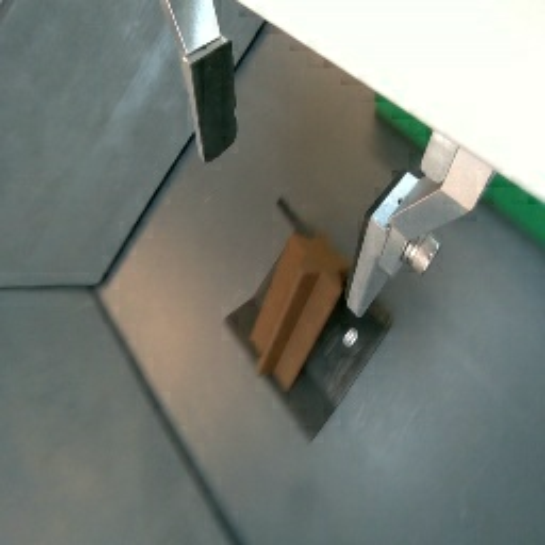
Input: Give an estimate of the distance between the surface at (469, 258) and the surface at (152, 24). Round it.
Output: roughly 38 cm
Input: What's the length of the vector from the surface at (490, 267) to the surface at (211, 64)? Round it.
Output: Just about 28 cm.
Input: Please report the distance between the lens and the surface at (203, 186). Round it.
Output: Looks like 41 cm.
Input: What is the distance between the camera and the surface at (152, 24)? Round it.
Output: About 38 cm.
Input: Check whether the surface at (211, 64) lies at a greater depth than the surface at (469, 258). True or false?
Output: false
